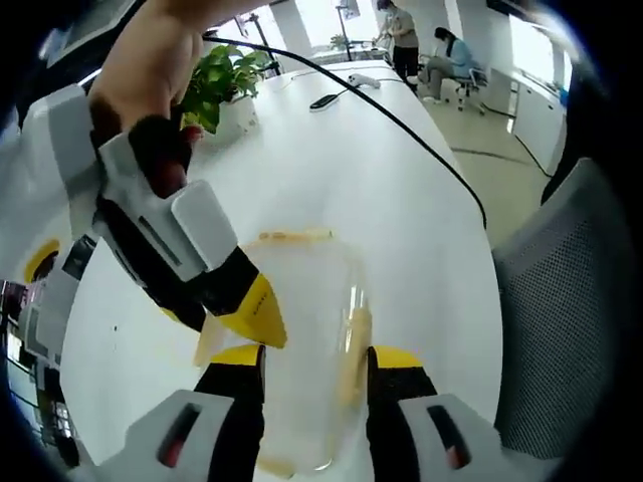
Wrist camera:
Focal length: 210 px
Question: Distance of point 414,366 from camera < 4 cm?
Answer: No

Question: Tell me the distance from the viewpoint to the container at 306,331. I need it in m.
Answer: 0.197 m

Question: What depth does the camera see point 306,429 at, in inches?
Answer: 5.6 in

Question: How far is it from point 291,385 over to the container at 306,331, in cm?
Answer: 5.6 cm

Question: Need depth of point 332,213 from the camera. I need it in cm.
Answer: 27.4 cm

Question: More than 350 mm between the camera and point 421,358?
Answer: No

